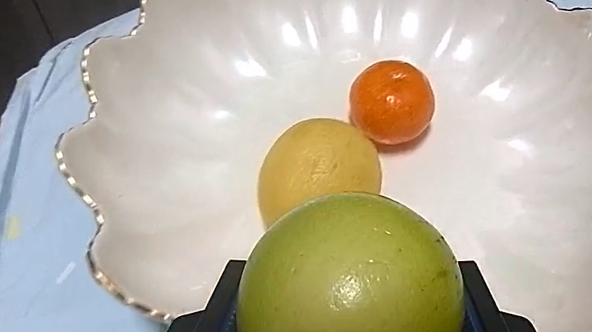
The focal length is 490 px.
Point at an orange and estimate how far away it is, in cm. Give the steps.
Position in the image: (394, 100)
Opposite edges: (392, 60), (392, 145)
Span in the image = 145 - 60 = 85 px
Actual span ≈ 4.4 cm
Distance = focal length * actual span / span in the image = 490 * 4.4 / 85 = 25.4 cm
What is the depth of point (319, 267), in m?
0.086
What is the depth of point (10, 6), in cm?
51.7
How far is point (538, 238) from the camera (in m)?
0.229
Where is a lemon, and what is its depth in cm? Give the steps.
Position in the image: (318, 158)
Opposite edges: (258, 181), (374, 146)
Span in the image = sqrt((374 - 258)^2 + (181 - 146)^2) = 121 px
Actual span ≈ 5.2 cm
Distance = focal length * actual span / span in the image = 490 * 5.2 / 121 = 21.1 cm
